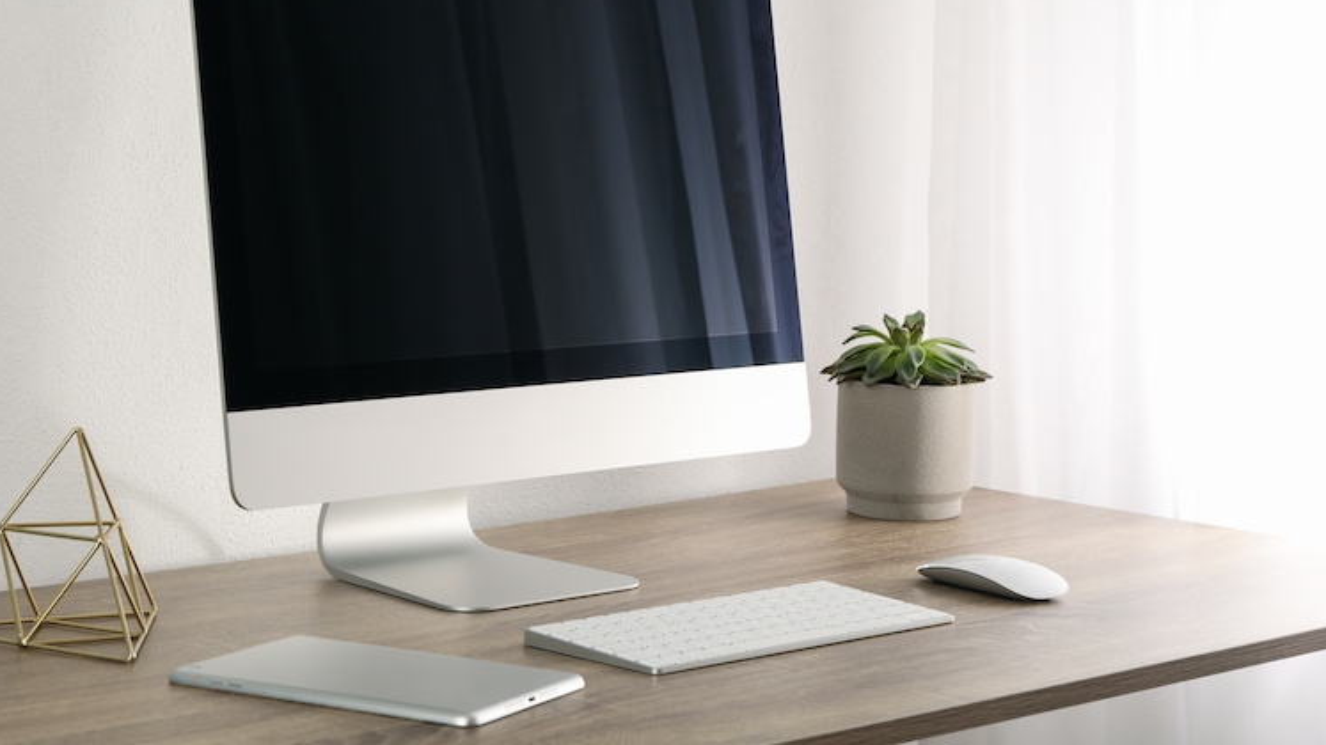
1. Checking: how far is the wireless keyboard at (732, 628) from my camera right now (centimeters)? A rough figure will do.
~153 cm
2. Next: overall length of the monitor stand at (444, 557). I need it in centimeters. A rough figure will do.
~23 cm
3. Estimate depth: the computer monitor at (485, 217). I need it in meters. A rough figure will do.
~1.68 m
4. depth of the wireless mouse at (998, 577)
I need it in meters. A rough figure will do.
~1.62 m
